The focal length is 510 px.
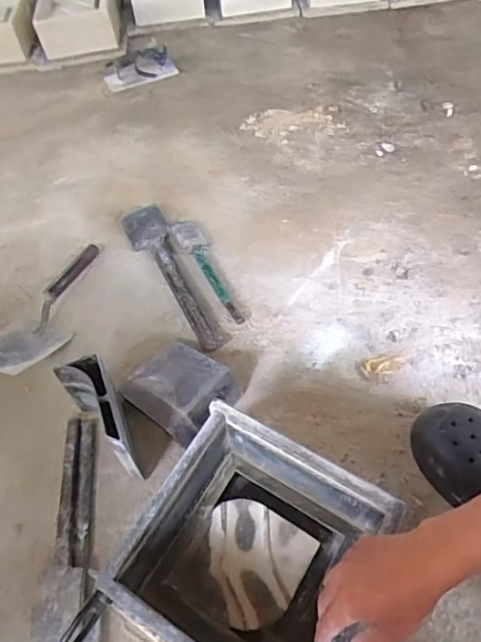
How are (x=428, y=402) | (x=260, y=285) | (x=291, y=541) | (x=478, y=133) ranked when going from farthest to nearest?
(x=478, y=133) → (x=260, y=285) → (x=428, y=402) → (x=291, y=541)

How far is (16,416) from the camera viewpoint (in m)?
0.784

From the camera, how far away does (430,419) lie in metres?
0.638

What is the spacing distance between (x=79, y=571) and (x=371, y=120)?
1.024 metres

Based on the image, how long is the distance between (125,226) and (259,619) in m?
0.659

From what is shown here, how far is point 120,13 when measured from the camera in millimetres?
1411

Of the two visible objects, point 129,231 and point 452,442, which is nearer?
point 452,442

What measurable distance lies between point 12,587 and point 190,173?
74.5 cm

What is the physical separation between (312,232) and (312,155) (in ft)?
0.765

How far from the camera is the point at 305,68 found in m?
1.248

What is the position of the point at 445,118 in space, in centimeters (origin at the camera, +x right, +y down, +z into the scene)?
(45.5, -44.9, 114.0)

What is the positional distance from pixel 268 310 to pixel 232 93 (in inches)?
25.66

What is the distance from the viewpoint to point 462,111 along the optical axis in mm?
1150

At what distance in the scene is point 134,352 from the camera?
2.627 feet

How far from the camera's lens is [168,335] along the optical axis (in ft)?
2.655

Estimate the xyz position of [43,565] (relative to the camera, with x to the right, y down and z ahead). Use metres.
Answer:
(-0.243, 0.301, 0.633)

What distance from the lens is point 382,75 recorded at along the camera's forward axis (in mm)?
1229

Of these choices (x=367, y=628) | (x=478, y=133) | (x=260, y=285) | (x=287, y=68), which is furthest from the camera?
(x=287, y=68)

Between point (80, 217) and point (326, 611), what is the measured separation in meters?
0.775

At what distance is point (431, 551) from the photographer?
1.348ft

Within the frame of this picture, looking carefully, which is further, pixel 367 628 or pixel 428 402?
pixel 428 402

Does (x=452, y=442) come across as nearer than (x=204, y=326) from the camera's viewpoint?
Yes

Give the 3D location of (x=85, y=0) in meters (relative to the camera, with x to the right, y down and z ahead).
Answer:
(-0.415, -0.856, 1.375)
